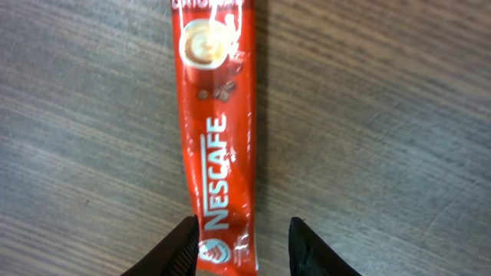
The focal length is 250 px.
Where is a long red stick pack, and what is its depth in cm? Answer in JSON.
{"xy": [213, 22], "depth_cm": 8.1}
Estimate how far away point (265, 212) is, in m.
0.115
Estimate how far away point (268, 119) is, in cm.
10.2
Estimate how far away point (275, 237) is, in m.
0.118
